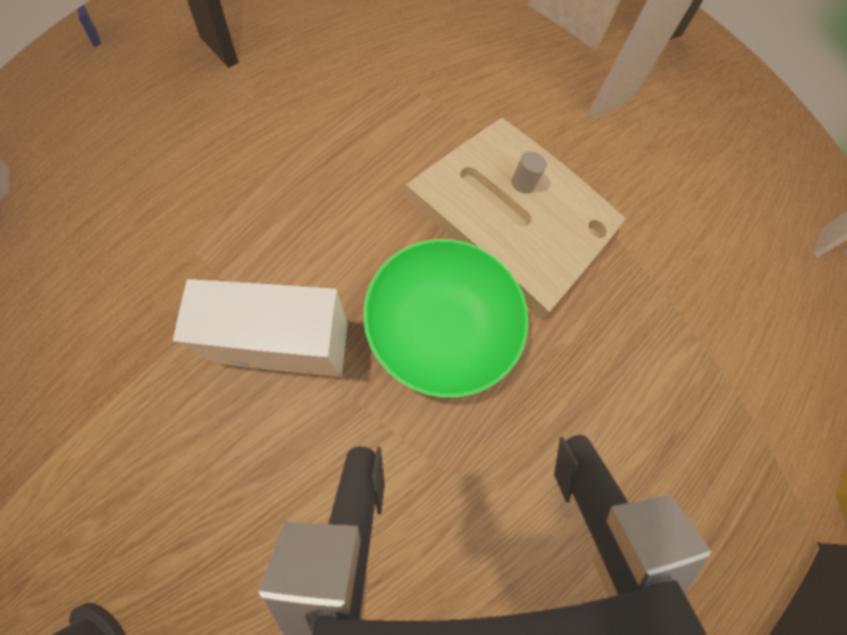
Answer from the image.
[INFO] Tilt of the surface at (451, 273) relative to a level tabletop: 40 degrees
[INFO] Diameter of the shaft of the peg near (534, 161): 0.032 metres
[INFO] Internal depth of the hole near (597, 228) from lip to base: 0.020 metres
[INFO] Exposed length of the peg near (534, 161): 0.043 metres
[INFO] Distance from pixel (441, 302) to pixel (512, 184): 0.172 metres
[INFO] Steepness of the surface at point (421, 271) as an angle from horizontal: 44 degrees
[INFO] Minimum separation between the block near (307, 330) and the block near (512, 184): 0.155 metres
